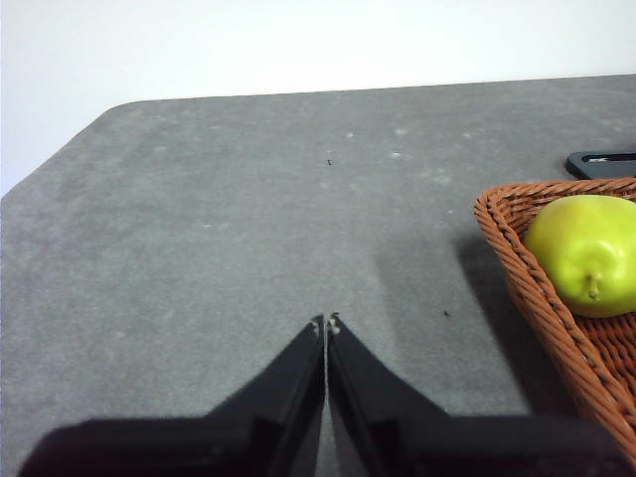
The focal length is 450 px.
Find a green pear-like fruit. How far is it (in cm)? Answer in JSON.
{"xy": [585, 252], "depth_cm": 23.3}
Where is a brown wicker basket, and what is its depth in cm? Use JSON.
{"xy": [516, 238], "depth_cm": 25.4}
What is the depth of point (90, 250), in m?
0.379
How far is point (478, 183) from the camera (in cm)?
45.2
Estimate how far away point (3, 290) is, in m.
0.341
